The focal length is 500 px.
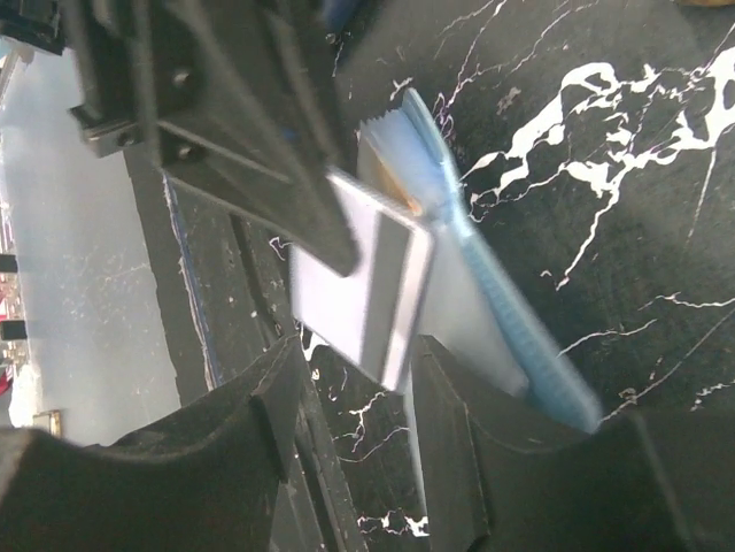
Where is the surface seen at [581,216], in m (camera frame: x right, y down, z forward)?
(0.086, -0.024, 0.201)

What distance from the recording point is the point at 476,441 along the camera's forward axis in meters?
0.071

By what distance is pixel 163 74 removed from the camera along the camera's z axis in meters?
0.151

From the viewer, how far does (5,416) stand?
2.422 ft

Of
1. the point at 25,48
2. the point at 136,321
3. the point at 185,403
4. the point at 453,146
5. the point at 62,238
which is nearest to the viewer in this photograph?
the point at 453,146

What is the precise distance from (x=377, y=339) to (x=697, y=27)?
0.523 feet

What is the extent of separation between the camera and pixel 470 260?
15.9cm

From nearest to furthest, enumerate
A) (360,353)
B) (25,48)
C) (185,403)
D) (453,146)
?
(360,353), (453,146), (185,403), (25,48)

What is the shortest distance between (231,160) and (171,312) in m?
0.276

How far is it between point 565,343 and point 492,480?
0.157 m

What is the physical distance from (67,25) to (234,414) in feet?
0.461

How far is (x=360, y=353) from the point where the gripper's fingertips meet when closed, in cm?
5.3

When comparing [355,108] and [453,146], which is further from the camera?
[355,108]

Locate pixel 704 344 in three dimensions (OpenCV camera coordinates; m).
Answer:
(0.117, 0.024, 0.172)

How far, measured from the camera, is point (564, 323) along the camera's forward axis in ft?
0.669

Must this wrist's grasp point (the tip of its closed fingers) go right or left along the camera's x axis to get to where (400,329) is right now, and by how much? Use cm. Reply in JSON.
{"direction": "right", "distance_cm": 2.1}

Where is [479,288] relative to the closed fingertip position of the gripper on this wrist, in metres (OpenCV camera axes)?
(0.045, -0.015, 0.011)

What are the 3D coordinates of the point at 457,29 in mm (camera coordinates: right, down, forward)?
(44, -119, 241)

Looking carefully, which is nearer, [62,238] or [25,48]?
[62,238]

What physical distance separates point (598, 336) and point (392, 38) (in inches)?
7.29

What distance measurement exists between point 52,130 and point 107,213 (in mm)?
230

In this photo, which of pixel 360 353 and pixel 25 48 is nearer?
pixel 360 353

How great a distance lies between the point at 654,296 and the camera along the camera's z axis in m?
0.183

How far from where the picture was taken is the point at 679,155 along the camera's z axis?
179mm

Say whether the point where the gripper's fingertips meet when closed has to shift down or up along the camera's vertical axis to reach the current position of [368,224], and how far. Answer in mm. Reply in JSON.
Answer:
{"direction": "up", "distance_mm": 35}

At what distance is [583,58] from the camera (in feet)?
0.662

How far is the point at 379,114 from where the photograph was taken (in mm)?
272
